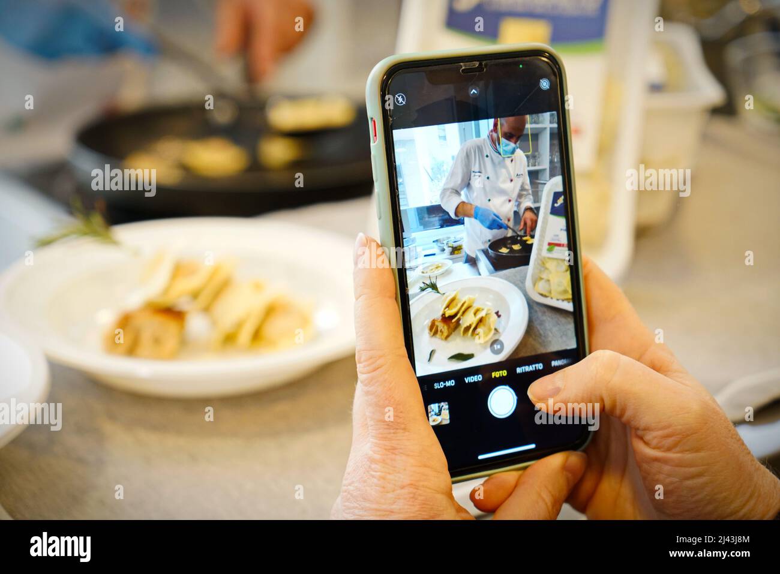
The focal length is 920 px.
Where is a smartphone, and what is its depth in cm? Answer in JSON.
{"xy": [481, 244], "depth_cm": 35.8}
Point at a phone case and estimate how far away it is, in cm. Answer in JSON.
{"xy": [384, 178], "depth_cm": 34.6}
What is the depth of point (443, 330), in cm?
36.1
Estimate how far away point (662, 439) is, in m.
0.346
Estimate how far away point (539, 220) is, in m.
0.367
